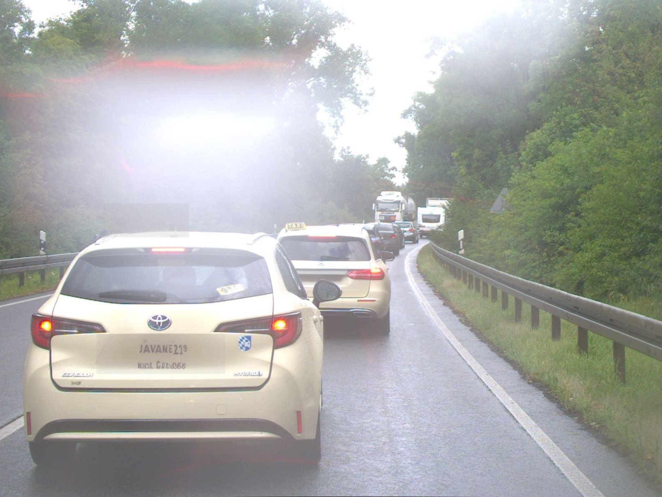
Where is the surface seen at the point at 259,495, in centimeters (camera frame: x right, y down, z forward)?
(-39, 135, 781)

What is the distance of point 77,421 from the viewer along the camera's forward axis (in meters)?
7.70

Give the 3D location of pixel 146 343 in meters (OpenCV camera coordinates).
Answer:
(-1.00, 0.51, 7.69)

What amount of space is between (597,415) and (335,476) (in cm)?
314

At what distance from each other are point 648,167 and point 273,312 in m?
20.6

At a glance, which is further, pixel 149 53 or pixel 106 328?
pixel 149 53

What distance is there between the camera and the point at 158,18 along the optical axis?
71961 mm

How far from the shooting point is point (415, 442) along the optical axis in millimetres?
9737

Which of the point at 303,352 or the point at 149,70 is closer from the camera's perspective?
the point at 303,352

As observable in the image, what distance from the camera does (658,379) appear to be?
42.6 ft

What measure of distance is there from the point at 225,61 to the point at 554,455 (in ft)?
206

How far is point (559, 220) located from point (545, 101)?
88.1 feet

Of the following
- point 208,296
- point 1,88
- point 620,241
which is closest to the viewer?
point 208,296

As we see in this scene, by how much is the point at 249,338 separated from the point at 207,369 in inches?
11.2

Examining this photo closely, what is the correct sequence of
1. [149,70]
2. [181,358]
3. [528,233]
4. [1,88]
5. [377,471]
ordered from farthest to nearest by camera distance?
[149,70] → [1,88] → [528,233] → [377,471] → [181,358]

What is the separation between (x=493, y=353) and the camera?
1656 cm

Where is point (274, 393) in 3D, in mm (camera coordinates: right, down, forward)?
(-307, 776, 7677)

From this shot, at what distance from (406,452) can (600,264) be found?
19.0m

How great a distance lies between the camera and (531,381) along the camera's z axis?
44.7 ft

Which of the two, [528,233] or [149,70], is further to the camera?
[149,70]

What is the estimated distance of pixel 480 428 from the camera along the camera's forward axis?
417 inches

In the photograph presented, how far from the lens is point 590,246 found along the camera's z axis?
1224 inches

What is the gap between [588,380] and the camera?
1272 cm
